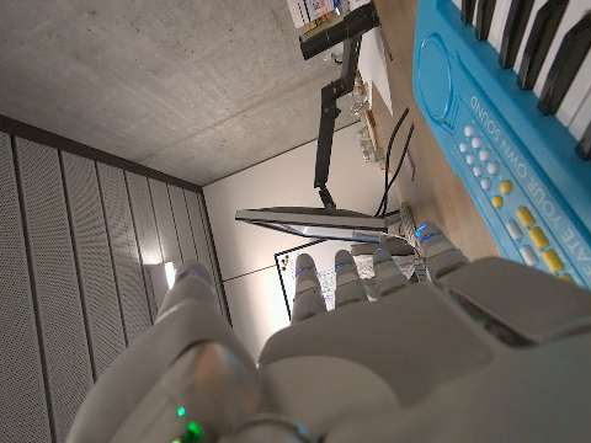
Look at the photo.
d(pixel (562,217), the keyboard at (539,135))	0.04 m
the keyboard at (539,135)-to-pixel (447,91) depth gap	0.08 m
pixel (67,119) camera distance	1.37 m
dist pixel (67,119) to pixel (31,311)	0.84 m
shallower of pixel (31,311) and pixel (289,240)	pixel (31,311)
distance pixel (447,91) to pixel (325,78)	1.60 m
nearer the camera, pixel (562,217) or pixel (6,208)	pixel (562,217)
